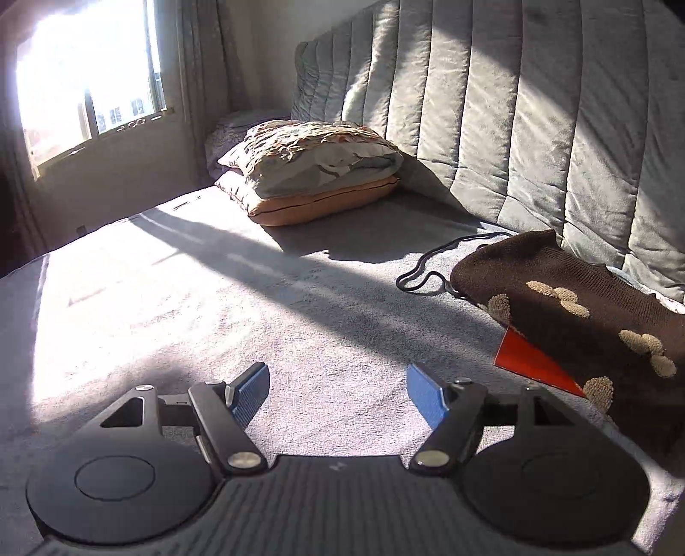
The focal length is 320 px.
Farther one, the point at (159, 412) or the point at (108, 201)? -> The point at (108, 201)
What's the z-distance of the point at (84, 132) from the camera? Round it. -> 65 in
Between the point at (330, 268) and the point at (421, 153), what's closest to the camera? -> The point at (330, 268)
